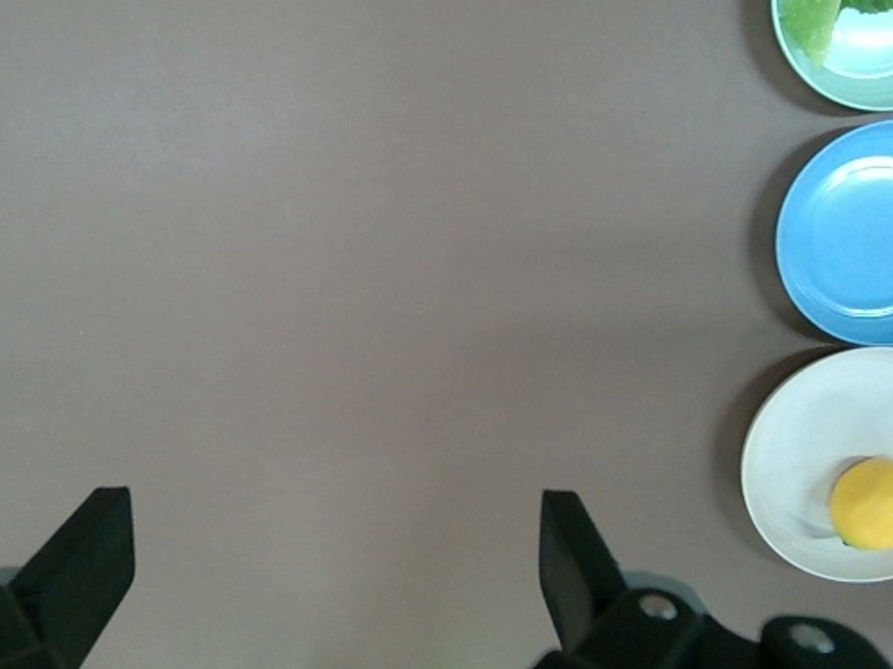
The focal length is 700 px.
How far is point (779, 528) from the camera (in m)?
0.650
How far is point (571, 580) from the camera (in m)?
0.124
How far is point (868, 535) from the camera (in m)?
0.611
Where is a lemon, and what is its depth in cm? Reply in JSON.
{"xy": [881, 505], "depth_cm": 60.6}
